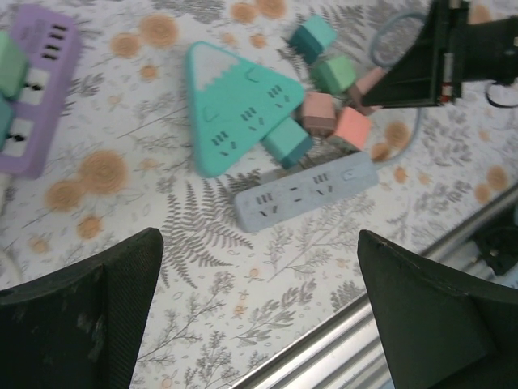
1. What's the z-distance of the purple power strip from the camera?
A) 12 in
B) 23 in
A
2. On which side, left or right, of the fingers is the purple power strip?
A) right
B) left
B
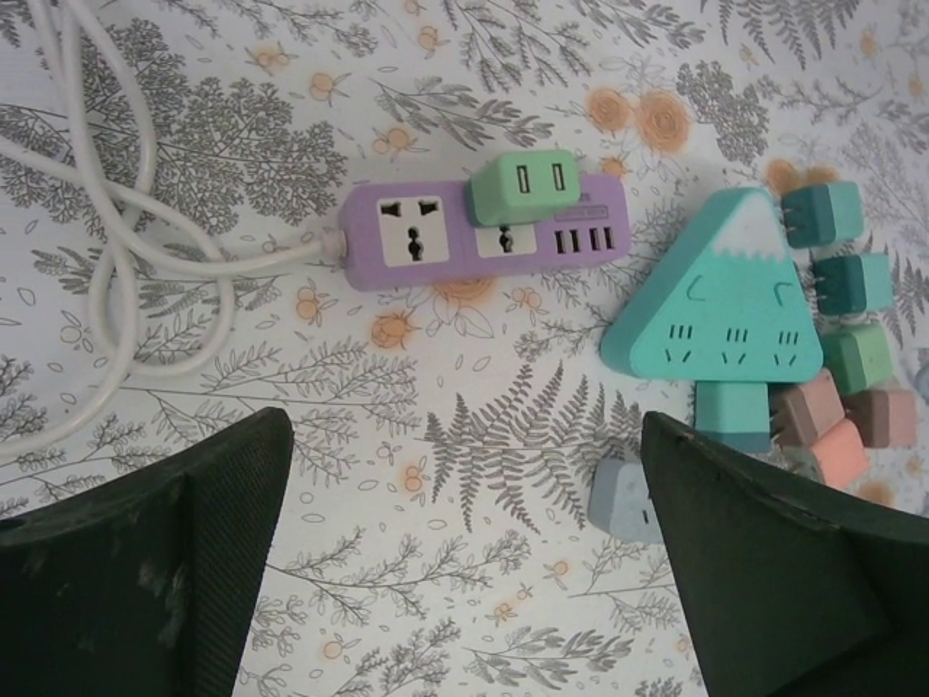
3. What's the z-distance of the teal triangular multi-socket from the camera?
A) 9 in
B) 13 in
B
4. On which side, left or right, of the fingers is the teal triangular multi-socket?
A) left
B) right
B
